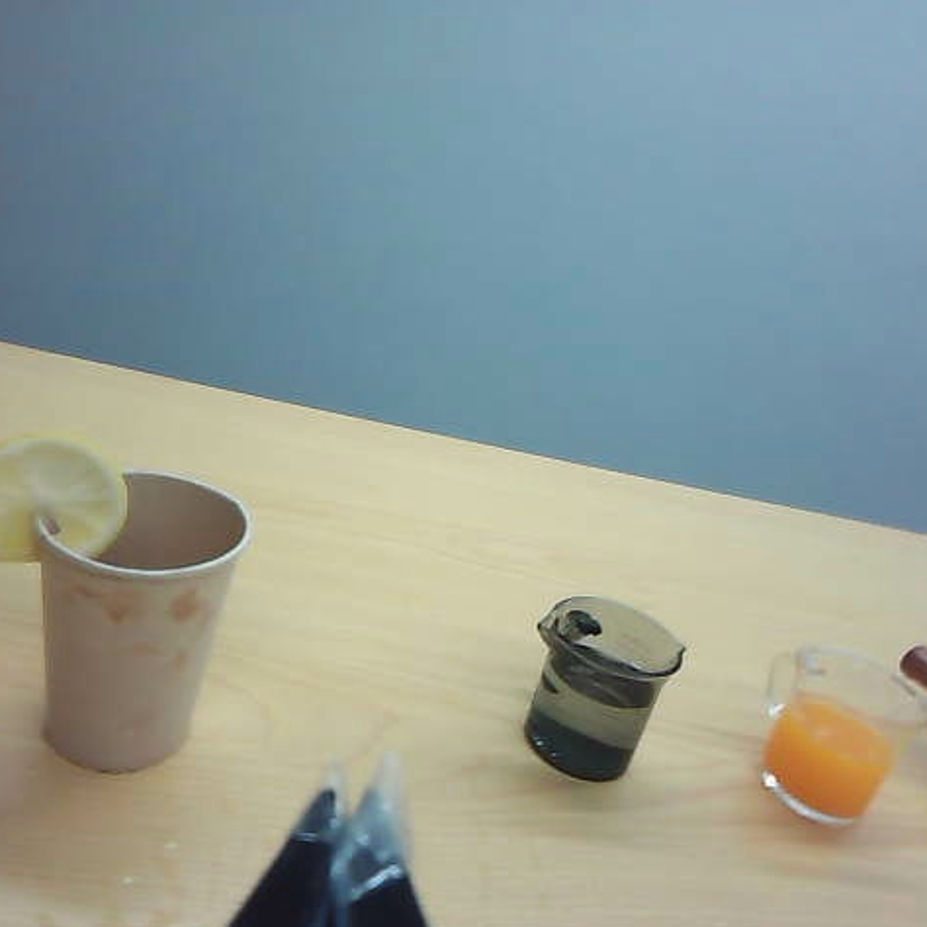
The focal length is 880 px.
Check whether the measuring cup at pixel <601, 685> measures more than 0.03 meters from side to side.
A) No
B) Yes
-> B
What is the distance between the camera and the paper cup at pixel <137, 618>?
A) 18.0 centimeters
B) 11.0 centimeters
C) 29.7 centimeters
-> C
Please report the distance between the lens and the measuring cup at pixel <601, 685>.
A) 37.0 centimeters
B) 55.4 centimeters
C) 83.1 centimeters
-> A
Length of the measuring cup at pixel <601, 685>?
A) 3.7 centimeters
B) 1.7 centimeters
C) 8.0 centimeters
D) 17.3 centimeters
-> C
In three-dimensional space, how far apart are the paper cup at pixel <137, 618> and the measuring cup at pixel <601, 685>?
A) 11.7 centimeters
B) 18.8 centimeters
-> B
